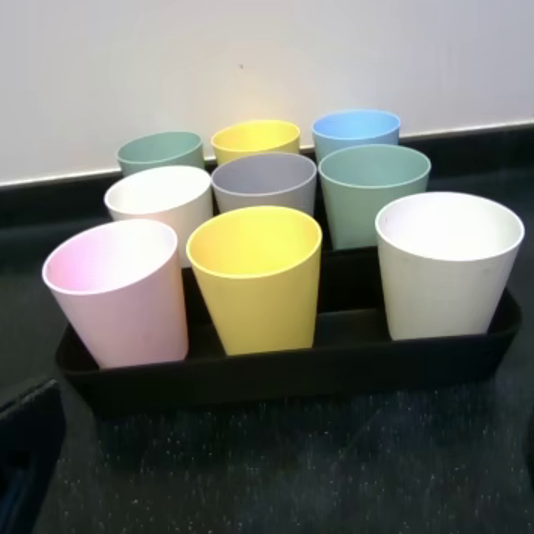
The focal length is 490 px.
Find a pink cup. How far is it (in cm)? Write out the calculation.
Position in the image: (110, 270)
Endpoints: (106, 225), (122, 365)
Apparent size = sqrt((122 - 106)^2 + (365 - 225)^2) = 141 px
Real size ≈ 8.5 cm
Depth = focal length * real size / apparent size = 490 * 8.5 / 141 = 29.5 cm
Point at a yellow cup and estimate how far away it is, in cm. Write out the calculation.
Position in the image: (254, 246)
Endpoints: (250, 207), (265, 350)
Apparent size = sqrt((265 - 250)^2 + (350 - 207)^2) = 144 px
Real size ≈ 8.8 cm
Depth = focal length * real size / apparent size = 490 * 8.8 / 144 = 29.9 cm
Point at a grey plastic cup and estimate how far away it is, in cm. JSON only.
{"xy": [267, 179], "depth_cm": 37.9}
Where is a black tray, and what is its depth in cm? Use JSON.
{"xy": [357, 362], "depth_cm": 27.1}
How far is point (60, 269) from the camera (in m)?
0.273
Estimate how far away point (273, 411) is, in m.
0.281
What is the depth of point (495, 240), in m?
0.271
